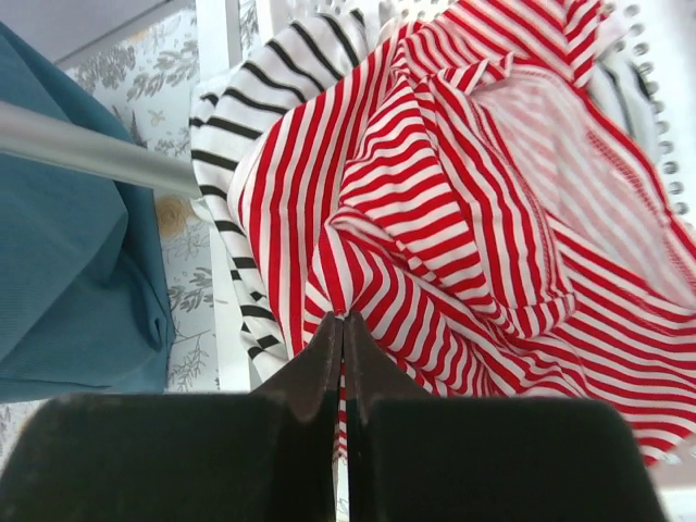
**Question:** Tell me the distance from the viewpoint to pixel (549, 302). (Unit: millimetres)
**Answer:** 222 millimetres

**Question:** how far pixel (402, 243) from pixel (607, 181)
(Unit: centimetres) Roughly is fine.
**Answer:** 13 centimetres

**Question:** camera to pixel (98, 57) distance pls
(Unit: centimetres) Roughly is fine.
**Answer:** 42 centimetres

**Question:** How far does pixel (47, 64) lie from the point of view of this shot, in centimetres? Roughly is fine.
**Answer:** 32 centimetres

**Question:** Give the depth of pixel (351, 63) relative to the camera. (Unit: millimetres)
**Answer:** 249 millimetres

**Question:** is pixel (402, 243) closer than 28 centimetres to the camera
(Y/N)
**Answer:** Y

